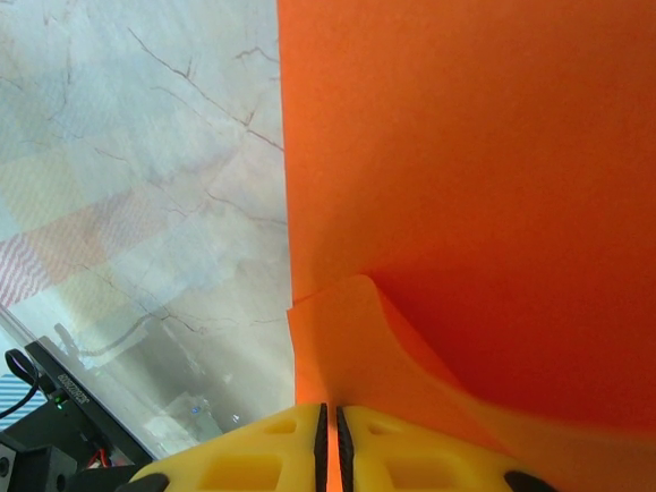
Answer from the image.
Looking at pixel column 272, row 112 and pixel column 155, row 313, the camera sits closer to pixel column 272, row 112.
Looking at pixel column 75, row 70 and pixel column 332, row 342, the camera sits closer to pixel column 332, row 342.
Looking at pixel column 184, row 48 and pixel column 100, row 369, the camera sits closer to pixel column 184, row 48.
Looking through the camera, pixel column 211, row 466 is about 2.5 inches away.
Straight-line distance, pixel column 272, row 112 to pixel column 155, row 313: 3.9 inches.
